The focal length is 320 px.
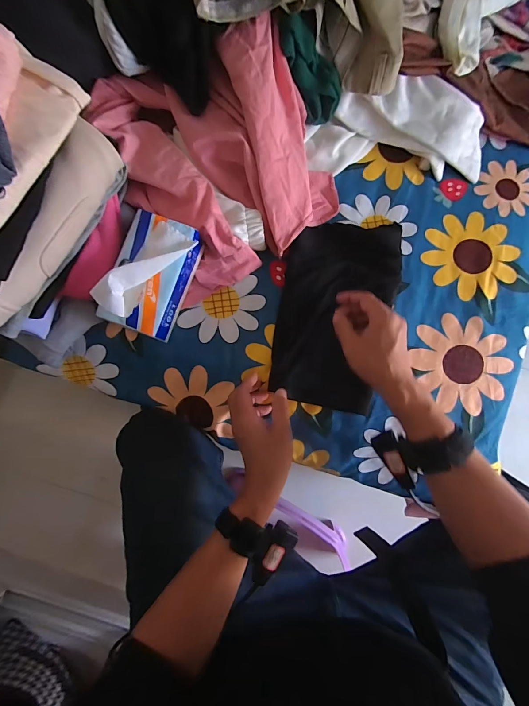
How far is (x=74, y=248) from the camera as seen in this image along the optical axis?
0.414 meters

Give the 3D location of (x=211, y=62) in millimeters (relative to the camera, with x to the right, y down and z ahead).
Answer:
(-74, -407, 457)

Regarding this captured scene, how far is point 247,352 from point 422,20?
0.580m

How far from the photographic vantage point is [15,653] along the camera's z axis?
2.312ft

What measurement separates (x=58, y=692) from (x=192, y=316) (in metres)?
0.875

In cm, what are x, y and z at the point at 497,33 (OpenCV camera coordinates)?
(42.5, -58.2, 59.7)

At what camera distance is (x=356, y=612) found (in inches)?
16.86

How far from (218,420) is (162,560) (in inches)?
7.87

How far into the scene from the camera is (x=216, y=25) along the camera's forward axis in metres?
0.432

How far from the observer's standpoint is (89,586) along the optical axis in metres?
0.945

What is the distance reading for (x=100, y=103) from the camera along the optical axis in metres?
0.479

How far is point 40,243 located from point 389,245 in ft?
1.556

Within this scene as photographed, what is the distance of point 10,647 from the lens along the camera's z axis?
2.336 ft

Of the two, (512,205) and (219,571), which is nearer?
(219,571)

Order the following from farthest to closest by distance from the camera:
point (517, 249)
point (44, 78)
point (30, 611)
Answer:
point (30, 611) > point (517, 249) > point (44, 78)

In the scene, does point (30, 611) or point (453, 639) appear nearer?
point (453, 639)

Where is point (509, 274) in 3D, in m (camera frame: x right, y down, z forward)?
(0.405, -0.129, 0.538)

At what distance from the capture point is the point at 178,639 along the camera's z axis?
323 millimetres

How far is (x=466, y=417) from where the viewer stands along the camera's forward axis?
498 mm

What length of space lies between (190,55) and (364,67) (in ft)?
0.815

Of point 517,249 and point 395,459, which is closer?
point 395,459

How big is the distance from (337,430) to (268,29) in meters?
0.566

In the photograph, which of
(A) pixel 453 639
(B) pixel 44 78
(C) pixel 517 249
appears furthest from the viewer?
(C) pixel 517 249
